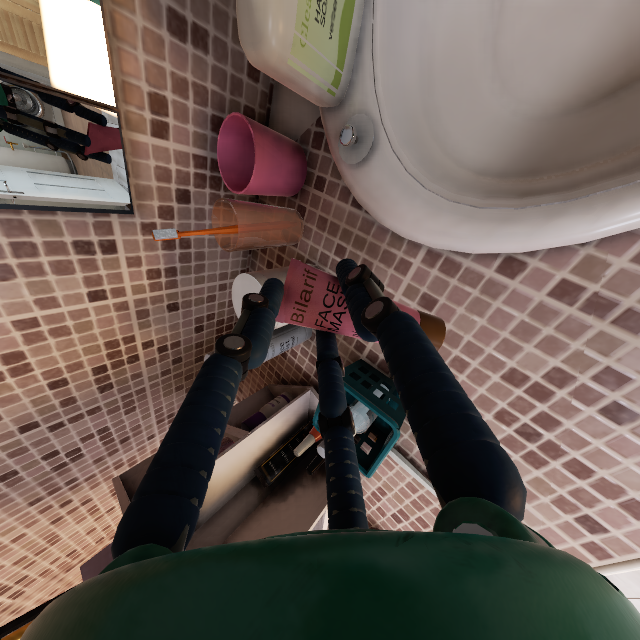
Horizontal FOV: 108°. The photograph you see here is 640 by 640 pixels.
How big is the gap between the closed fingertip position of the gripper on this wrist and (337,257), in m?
0.18

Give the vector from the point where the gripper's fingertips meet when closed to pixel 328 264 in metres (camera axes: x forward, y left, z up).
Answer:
(0.176, -0.016, 0.071)

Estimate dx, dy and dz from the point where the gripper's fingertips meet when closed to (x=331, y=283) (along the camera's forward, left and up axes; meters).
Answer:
(-0.003, -0.011, 0.015)

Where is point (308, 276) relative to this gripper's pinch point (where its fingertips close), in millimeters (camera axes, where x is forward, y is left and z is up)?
(-3, 5, 20)

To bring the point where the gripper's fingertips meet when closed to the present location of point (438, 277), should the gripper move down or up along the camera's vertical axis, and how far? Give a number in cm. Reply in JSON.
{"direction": "up", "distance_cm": 3.6}

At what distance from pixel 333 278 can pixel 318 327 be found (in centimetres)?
3.8

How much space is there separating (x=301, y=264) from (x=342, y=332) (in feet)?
0.19

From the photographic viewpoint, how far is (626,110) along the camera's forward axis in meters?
0.20

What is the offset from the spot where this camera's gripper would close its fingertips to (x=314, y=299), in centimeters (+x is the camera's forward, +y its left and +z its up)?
(0.0, 0.1, 0.4)

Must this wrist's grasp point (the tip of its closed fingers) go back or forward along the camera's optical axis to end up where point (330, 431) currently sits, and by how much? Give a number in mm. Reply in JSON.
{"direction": "back", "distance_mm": 46}

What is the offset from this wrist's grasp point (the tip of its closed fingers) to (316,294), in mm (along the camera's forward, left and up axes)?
(-1, -1, 7)

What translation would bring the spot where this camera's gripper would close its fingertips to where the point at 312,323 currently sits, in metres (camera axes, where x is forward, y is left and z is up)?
(0.007, 0.003, -0.013)

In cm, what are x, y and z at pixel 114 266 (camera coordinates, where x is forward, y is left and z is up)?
(30.1, 26.7, 6.9)

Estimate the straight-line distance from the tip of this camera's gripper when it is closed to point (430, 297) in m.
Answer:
0.16

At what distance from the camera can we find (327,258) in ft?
1.12

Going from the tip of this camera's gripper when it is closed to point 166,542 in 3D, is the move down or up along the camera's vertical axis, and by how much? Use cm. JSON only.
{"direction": "down", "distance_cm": 5.7}

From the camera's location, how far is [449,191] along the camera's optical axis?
21.9 cm

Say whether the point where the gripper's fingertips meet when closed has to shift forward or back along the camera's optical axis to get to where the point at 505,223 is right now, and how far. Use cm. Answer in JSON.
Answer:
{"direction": "forward", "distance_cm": 2.9}

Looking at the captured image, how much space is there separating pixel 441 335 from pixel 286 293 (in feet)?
0.38

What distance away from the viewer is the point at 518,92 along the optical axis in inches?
9.83
